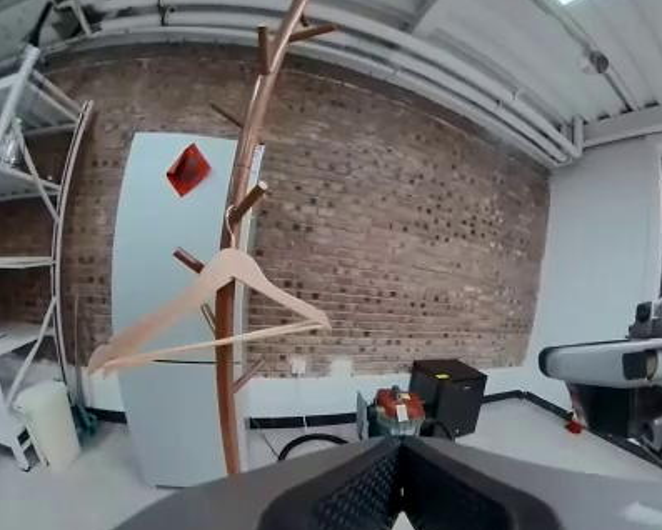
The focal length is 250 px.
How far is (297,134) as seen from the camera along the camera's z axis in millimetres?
1584

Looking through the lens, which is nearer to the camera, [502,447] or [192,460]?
[192,460]

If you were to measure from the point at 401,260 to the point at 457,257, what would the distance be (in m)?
0.498

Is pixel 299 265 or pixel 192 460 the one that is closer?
pixel 192 460

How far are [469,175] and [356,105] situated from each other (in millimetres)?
1014

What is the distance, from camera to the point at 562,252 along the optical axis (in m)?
1.797

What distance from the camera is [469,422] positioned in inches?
52.02

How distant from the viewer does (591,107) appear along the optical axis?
1.350 metres

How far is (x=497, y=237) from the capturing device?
1875 mm

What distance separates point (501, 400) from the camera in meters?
1.806

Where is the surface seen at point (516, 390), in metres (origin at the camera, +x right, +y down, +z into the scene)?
(1.815, 1.235, 1.853)

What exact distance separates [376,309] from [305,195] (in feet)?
2.812

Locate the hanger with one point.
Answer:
[207,312]

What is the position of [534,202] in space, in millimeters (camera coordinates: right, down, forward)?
(1931, -711, 1972)

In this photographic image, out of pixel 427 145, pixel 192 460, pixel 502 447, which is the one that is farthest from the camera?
pixel 427 145

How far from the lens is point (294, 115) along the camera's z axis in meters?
1.579

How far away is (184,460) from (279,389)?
0.737m

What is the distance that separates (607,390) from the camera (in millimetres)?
104

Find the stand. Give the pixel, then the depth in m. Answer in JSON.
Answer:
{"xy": [227, 375], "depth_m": 0.443}
